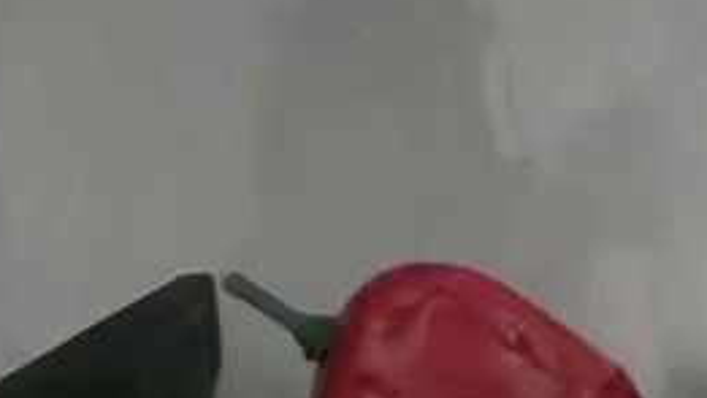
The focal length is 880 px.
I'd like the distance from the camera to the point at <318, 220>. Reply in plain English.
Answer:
Roughly 11.7 cm.
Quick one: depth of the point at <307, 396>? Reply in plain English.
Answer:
I'd say 10.5 cm.
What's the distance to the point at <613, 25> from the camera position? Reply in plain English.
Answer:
Its depth is about 14.0 cm.
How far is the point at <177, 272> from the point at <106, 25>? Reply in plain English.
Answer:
Roughly 4.6 cm.
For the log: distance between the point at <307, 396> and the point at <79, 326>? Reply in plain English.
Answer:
2.9 cm or so.
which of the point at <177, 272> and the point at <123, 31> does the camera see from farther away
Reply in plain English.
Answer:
My answer is the point at <123, 31>.
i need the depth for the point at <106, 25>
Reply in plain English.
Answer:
Depth: 13.5 cm.
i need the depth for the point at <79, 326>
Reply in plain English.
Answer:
It's 10.8 cm away.
